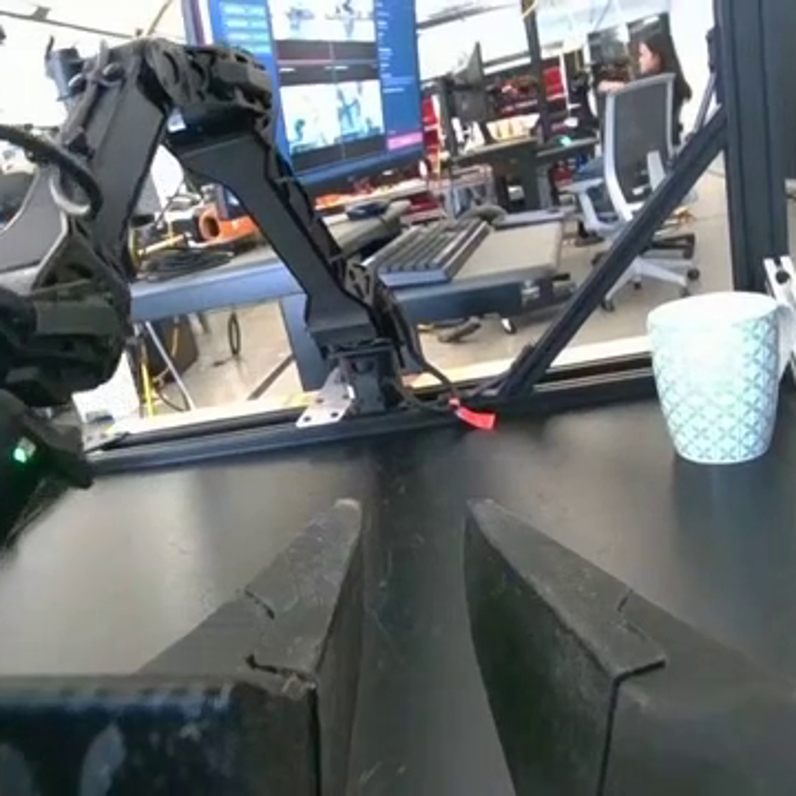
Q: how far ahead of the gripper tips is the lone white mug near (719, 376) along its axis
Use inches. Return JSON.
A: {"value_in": 14.1}
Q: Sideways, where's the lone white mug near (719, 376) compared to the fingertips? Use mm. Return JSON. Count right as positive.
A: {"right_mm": 237}
